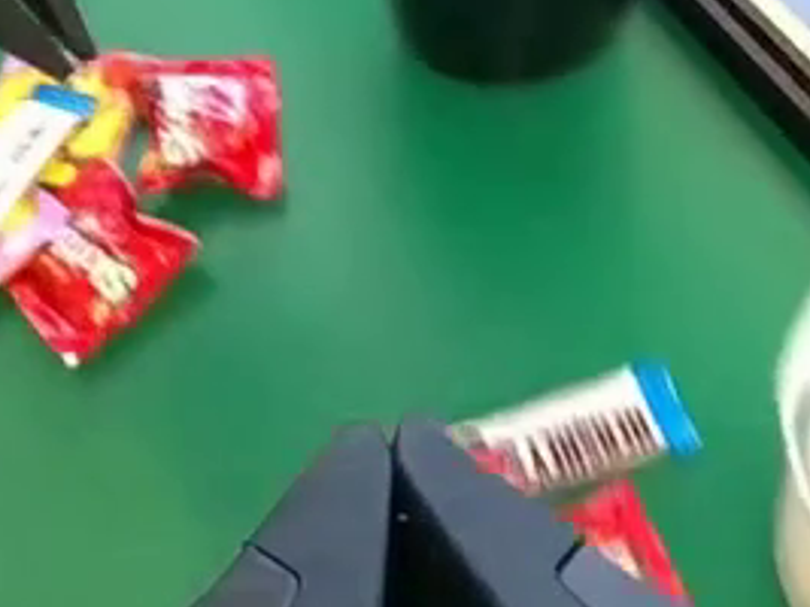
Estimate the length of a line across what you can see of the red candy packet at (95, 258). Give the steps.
Physical size: about 6.4 cm
Edges: (37, 328), (137, 210)
Size in the image = sqrt((137 - 37)^2 + (328 - 210)^2) = 155 px
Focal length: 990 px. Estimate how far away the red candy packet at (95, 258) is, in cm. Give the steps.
Distance = focal length * physical size / size in the image = 990 * 6.4 / 155 = 40.9 cm
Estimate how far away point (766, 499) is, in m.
0.333
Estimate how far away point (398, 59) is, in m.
0.463
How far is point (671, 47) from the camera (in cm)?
44.1
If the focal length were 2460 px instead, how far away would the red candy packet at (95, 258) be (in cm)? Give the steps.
Distance = focal length * physical size / size in the image = 2460 * 6.4 / 155 = 101.6 cm
